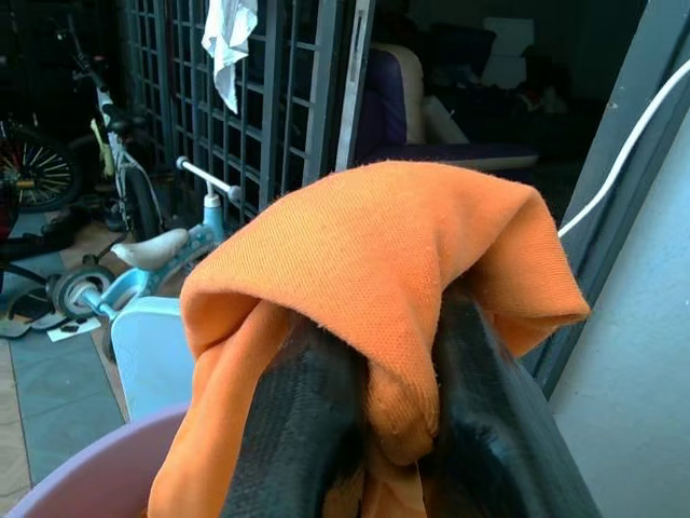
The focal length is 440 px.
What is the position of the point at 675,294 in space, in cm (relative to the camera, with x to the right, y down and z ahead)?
(47.9, 5.8, 62.9)

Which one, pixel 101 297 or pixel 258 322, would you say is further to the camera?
pixel 101 297

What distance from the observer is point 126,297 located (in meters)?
1.301

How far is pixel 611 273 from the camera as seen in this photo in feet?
2.253

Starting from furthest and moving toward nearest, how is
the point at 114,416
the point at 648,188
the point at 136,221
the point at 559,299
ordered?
the point at 136,221 → the point at 114,416 → the point at 648,188 → the point at 559,299

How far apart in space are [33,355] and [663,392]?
4.708 ft

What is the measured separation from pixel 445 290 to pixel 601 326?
771 mm

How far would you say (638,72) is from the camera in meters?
0.537

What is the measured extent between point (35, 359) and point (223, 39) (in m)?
0.982

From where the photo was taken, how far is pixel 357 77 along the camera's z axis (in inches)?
43.26

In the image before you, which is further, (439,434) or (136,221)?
(136,221)

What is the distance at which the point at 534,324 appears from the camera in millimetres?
93

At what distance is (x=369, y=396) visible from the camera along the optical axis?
0.062 m

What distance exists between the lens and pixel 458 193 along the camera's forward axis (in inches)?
3.20

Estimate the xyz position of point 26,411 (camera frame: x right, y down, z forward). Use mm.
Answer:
(-761, 377, 1041)

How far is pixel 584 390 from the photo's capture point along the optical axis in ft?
2.514

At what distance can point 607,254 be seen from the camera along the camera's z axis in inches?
25.34

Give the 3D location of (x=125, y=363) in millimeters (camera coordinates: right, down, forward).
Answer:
(-224, 111, 444)

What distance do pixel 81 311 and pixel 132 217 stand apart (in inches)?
14.14

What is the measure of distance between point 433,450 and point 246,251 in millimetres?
44

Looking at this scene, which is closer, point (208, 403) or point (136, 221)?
point (208, 403)

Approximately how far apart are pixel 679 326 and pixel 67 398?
128.8cm

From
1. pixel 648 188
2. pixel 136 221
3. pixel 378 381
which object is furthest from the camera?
pixel 136 221
